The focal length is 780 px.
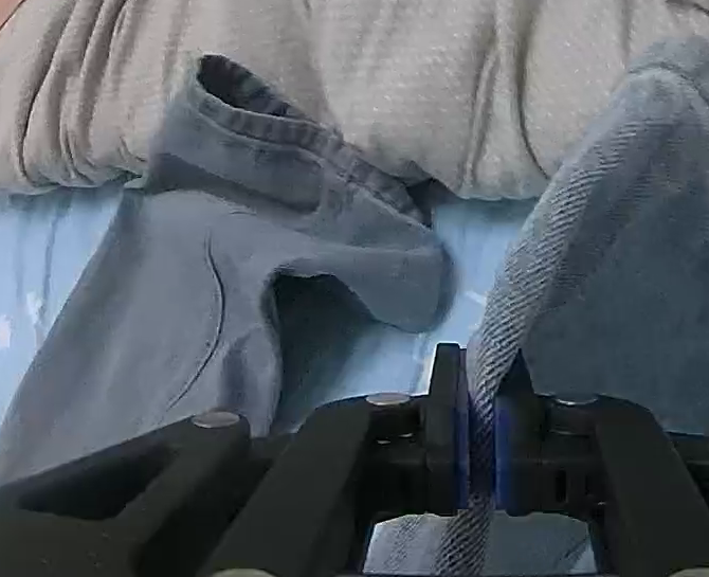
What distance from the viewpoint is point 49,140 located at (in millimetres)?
517

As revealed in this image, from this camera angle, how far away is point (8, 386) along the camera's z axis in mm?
578

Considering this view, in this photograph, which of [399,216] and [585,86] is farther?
[399,216]

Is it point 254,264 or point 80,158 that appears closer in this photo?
point 254,264

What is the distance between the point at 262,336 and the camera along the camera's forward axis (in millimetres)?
406

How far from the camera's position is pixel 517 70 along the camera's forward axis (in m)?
0.317

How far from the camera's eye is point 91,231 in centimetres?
58.1

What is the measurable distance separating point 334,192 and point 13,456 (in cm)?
28.2

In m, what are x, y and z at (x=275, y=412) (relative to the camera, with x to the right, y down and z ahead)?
(-0.042, 0.065, 0.409)

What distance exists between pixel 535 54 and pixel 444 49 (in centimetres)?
4.3

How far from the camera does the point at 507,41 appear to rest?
31.4 cm

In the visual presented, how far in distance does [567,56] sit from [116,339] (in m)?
0.325

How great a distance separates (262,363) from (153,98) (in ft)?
0.585

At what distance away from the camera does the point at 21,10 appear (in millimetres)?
529

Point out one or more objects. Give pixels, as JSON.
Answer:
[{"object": "jeans", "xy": [654, 197]}]

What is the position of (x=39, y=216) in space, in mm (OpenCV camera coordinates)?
(-269, -53, 633)

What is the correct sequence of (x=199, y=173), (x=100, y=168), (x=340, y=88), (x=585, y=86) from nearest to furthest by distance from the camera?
(x=585, y=86) → (x=340, y=88) → (x=199, y=173) → (x=100, y=168)

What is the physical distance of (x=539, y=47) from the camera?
311 millimetres
